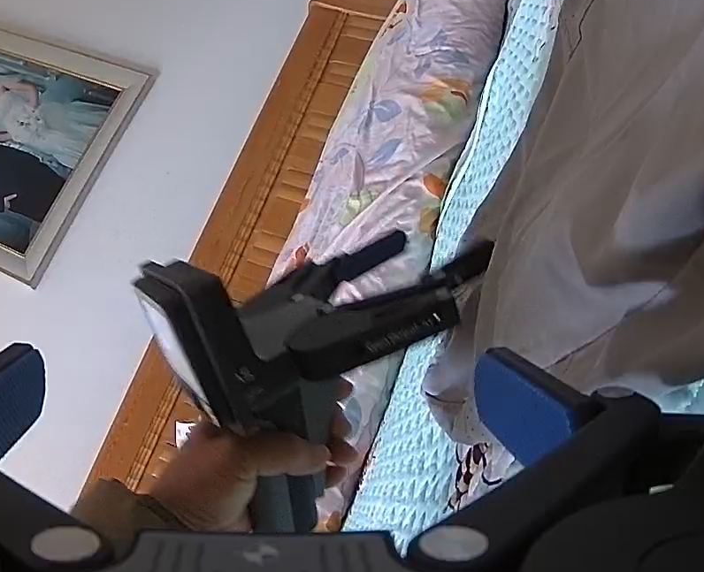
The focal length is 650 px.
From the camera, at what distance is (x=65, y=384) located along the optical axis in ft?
5.056

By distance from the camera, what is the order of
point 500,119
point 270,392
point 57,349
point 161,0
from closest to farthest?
point 270,392
point 500,119
point 57,349
point 161,0

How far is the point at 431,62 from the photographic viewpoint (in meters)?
1.111

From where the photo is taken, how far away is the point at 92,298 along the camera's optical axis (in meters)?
1.620

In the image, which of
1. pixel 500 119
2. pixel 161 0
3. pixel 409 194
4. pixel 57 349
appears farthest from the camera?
pixel 161 0

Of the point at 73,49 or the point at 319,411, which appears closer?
the point at 319,411

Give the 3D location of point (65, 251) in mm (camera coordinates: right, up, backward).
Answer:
(-765, 80, -1651)

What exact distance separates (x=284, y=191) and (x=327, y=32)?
529 mm

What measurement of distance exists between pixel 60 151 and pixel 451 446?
169.7cm

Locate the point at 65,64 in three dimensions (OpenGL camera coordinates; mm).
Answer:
(-894, 687, -1848)

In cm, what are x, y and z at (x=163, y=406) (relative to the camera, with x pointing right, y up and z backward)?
(-41.6, -27.8, -142.9)

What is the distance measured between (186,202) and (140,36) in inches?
24.68

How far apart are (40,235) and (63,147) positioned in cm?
28.5

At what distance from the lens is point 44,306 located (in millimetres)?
1597

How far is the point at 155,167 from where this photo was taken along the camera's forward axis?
5.768ft

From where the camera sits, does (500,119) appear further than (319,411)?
Yes

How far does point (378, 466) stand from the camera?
74.1 cm

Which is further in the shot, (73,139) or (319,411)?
(73,139)

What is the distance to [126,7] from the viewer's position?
194.5cm

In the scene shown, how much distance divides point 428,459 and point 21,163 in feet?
5.547

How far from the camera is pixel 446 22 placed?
1.144 m

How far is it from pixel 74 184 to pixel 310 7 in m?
0.865

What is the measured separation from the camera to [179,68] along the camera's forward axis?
1.877 m
